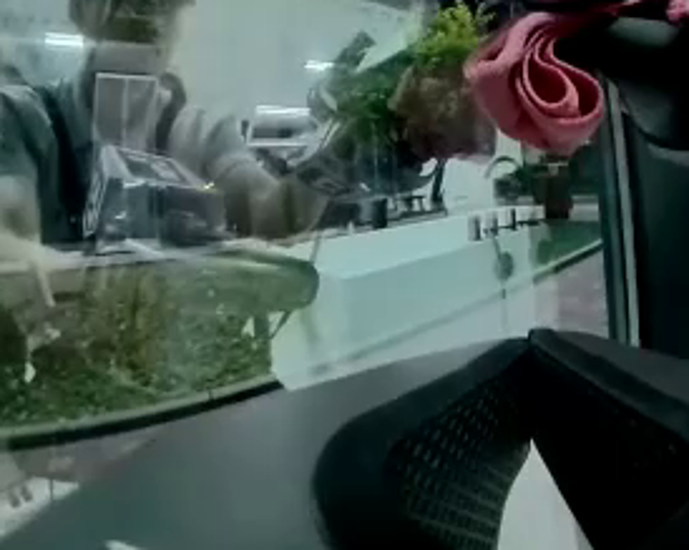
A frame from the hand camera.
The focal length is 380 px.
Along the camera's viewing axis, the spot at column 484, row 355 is 0.10 metres out.
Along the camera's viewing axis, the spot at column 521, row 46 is 0.13 metres out.
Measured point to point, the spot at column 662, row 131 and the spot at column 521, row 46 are 0.08 metres apart.
